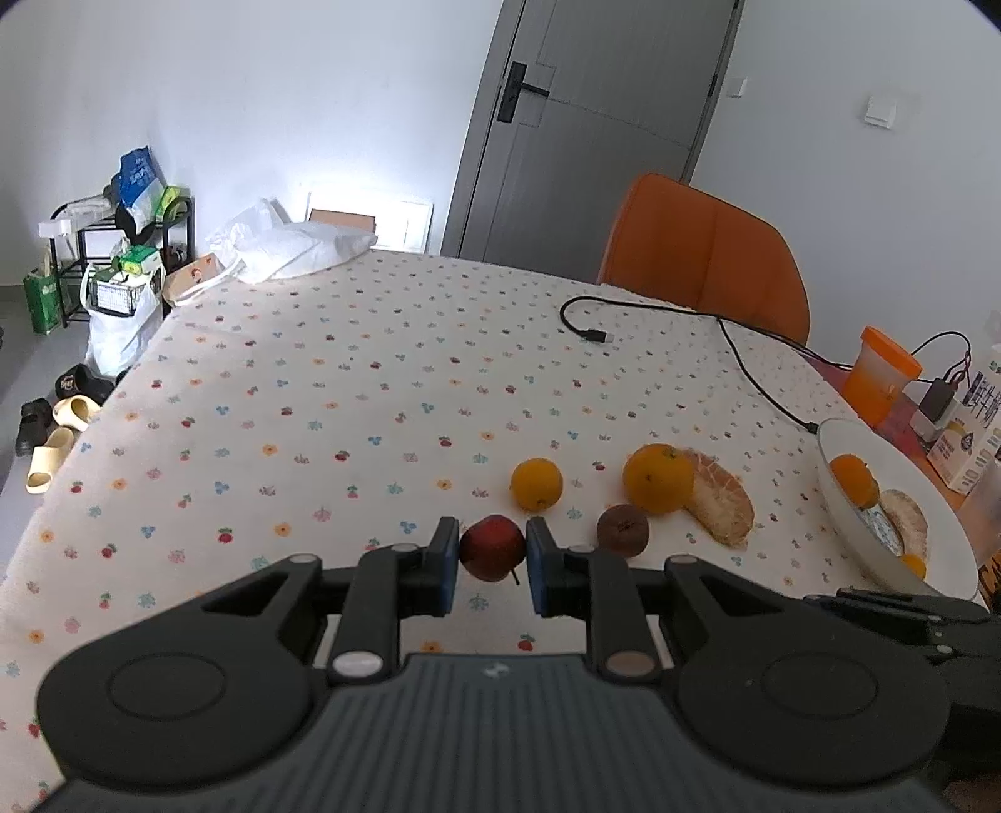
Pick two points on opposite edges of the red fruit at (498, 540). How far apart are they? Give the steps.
Physical span: about 2.0 cm
Endpoints: (468, 571), (516, 524)
Span in the image = sqrt((516 - 468)^2 + (571 - 524)^2) = 67 px
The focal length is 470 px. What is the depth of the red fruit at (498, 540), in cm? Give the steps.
Distance = focal length * physical span / span in the image = 470 * 2.0 / 67 = 14.0 cm
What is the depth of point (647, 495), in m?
0.23
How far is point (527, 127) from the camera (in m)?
1.40
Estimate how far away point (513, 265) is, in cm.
171.6
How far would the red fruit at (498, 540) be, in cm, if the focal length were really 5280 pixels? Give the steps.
Distance = focal length * physical span / span in the image = 5280 * 2.0 / 67 = 157.6 cm
